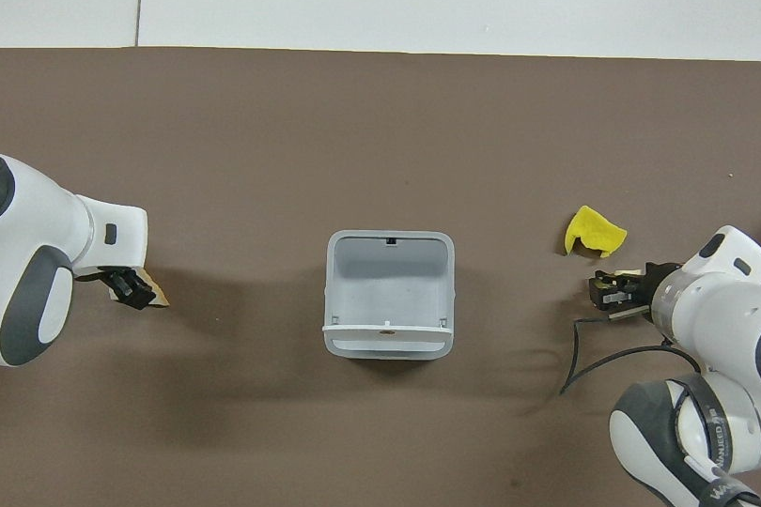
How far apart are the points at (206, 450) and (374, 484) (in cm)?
22.8
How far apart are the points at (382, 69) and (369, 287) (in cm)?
32.1
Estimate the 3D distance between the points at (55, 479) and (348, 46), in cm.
71.1
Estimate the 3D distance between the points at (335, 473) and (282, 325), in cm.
21.1
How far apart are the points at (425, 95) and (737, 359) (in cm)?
57.3
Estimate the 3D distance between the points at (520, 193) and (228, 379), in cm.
47.6
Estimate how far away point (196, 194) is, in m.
0.90
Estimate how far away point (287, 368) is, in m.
0.86
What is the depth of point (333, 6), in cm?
94.2
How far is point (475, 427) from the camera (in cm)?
85.8
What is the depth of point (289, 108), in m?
0.92
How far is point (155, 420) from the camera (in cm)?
85.4
